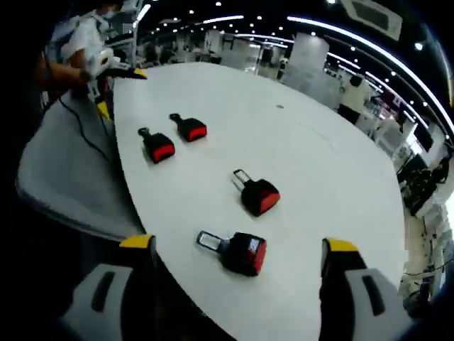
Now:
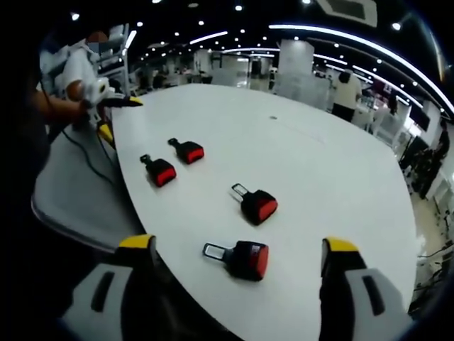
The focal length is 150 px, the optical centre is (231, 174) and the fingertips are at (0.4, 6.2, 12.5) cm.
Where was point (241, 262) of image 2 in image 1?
[236, 255]
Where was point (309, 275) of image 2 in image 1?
[307, 275]
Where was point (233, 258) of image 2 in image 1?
[229, 250]
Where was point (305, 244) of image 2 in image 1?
[304, 242]
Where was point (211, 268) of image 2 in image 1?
[205, 259]
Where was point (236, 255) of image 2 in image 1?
[232, 247]
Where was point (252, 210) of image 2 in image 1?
[253, 200]
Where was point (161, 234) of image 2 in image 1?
[152, 216]
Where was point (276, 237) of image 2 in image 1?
[275, 232]
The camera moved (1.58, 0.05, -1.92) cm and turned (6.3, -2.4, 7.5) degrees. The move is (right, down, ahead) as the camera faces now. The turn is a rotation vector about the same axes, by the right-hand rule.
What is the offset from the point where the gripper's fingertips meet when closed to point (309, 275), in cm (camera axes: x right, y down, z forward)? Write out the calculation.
Match in image 1: (307, 275)
Lens distortion: too large to triangulate
Depth ≈ 16.2 cm
Right of the camera ≈ 11.4 cm
Down from the camera ≈ 14.9 cm
From the fingertips = (right, down, depth) − fingertips = (11.4, 14.9, 16.2) − (0.4, 6.2, 12.5) = (11.0, 8.7, 3.7) cm
Would the fingertips close on that exact spot? no
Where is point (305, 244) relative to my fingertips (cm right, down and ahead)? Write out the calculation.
Match in image 1: (304, 242)
Lens distortion: noticeable, but triangulation still works here
With the camera's turn undone = (304, 242) rotated by (-6.3, 2.4, -7.5) degrees = (326, 253)
Parallax in x = 326 − 305 = 21 px
Pixels from centre = 326 − 231 = 95 px
Depth = (focal length × move right − pixels from centre × move ahead) ÷ parallax = (150 × 1.58 − 95 × (-1.92)) ÷ 21 = (237 − (-182.4)) ÷ 21 = 419.4 ÷ 21 = 20.0 cm
Right of the camera ≈ 11.7 cm
Down from the camera ≈ 11.1 cm
From the fingertips = (right, down, depth) − fingertips = (11.7, 11.1, 20.0) − (0.4, 6.2, 12.5) = (11.3, 4.9, 7.5) cm
Would the fingertips close on that exact spot? no
